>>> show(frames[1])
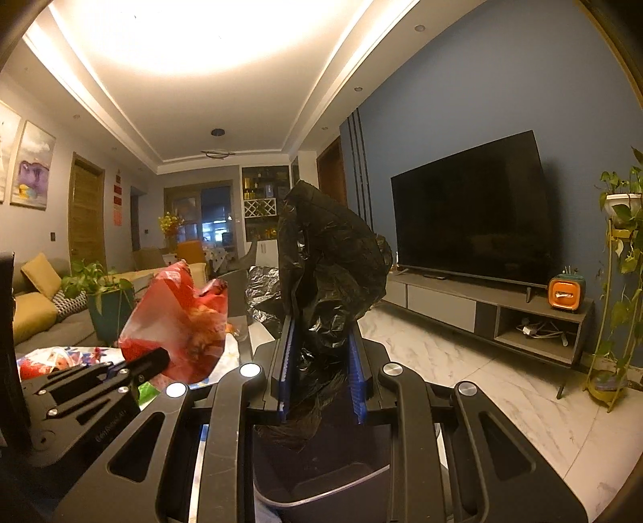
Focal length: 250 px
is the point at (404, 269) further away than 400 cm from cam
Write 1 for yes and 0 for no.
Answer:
0
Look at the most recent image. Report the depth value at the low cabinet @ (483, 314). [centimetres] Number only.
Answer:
107.9
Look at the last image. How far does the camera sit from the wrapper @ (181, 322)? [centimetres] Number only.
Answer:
17.3
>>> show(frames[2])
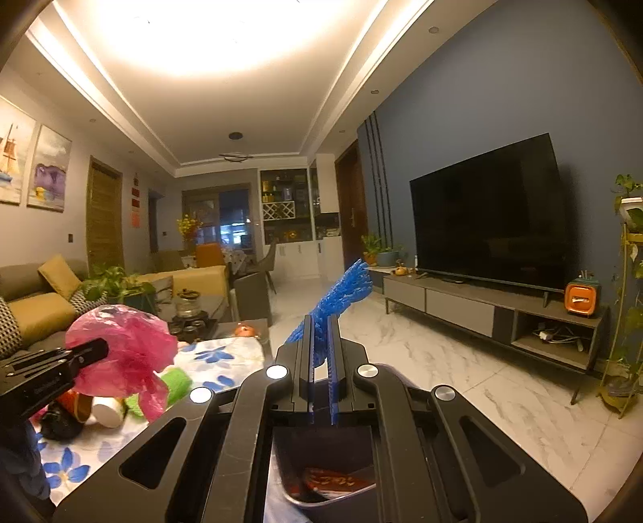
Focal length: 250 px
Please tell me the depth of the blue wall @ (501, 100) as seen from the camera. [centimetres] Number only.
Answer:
101.6
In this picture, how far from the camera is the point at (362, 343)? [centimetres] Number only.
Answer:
178.0
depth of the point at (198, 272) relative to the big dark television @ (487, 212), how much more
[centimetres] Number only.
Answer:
78.6
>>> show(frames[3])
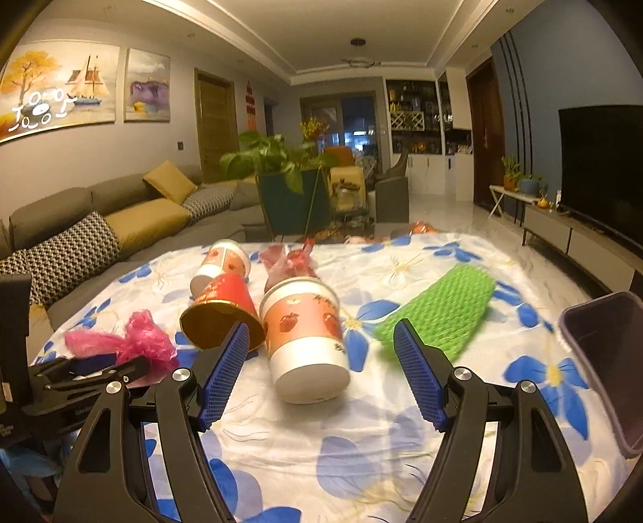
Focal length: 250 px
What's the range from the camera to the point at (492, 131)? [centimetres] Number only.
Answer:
256.3
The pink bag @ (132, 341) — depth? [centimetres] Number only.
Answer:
16.5
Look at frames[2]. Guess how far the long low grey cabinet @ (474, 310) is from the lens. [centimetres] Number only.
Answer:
122.0
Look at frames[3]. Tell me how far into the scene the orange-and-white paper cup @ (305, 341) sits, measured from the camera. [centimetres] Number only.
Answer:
15.2
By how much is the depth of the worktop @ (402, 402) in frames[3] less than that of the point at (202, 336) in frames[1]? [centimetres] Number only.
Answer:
4.2
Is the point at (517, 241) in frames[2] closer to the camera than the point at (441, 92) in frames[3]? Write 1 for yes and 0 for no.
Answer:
1
